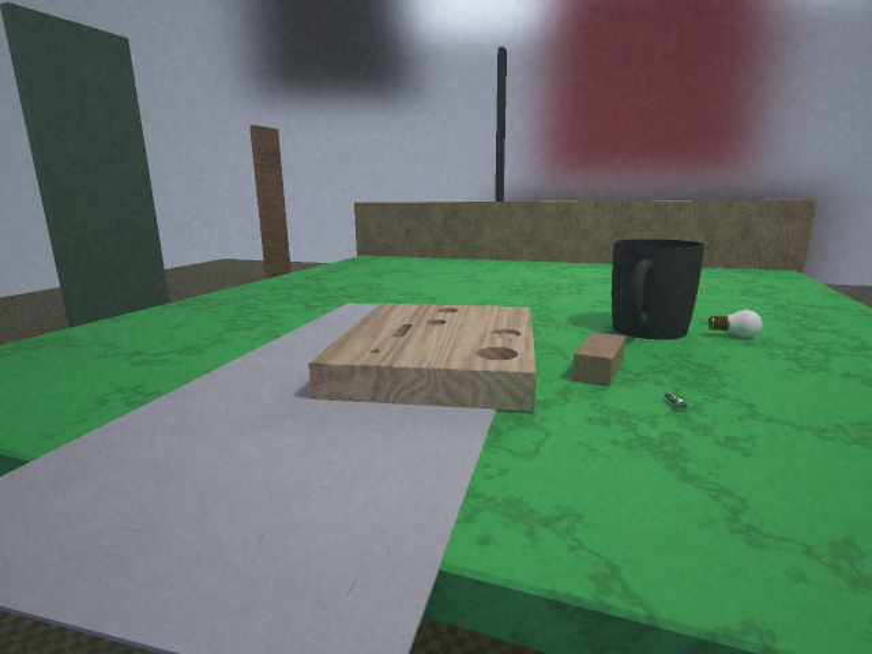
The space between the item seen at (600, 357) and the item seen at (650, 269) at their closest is 3.5cm.
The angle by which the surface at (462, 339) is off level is 0 degrees.
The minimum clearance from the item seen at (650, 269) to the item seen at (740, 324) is 1.5cm.
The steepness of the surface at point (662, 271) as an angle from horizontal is 89 degrees.
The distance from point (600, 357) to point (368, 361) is 16.2cm.
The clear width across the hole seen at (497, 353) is 2.9cm.
